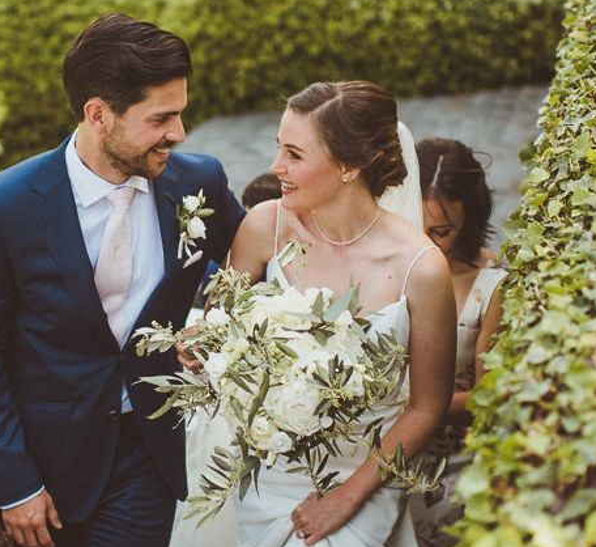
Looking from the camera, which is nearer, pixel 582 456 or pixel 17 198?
pixel 582 456

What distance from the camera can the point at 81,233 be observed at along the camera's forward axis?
2.99 meters

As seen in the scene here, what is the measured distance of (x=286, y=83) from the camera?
9975 millimetres

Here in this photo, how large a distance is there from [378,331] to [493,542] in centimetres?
135

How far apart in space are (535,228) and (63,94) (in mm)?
8018

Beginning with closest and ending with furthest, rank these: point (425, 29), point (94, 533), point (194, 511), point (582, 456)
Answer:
point (582, 456) < point (194, 511) < point (94, 533) < point (425, 29)

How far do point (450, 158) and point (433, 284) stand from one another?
96 cm

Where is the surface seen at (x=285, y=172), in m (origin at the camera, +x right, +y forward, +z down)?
(-0.04, 3.04, -0.31)

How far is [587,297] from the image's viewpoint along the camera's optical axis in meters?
2.12

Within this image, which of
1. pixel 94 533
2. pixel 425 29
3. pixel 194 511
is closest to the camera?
pixel 194 511

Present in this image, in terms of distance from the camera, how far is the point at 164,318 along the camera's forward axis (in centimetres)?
318

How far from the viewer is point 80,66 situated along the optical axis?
2973mm

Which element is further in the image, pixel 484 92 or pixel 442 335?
pixel 484 92

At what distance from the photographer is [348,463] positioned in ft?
10.2

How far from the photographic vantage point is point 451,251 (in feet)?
12.7

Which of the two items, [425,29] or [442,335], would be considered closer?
[442,335]

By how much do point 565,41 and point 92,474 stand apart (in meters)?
2.70

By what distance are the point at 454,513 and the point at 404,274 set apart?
3.05ft

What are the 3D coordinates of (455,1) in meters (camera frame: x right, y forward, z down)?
(1.53, 9.69, -2.64)

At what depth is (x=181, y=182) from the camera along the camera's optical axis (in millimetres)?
3198

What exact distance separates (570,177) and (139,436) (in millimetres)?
1557

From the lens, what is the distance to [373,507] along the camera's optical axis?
302 centimetres

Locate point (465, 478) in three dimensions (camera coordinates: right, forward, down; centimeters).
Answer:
(29, 176, 36)
